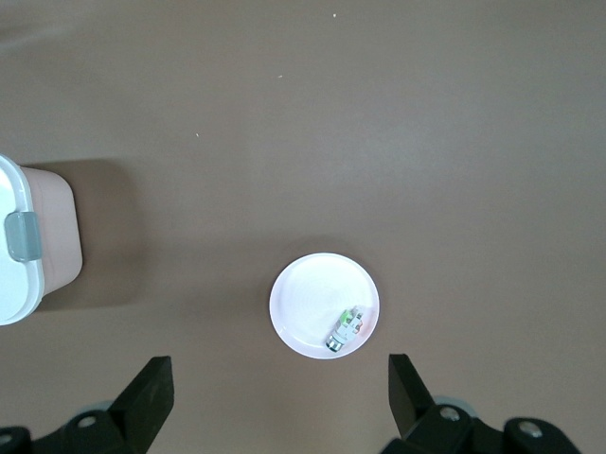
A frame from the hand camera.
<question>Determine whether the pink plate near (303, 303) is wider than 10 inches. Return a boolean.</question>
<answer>False</answer>
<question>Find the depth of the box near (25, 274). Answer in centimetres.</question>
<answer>I'd say 48 centimetres.</answer>
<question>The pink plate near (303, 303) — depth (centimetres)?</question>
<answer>The pink plate near (303, 303) sits about 63 centimetres away.</answer>
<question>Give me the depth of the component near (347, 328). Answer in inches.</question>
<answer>It's 24 inches away.</answer>
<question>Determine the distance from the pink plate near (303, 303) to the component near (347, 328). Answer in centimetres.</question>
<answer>Around 8 centimetres, point to point.</answer>
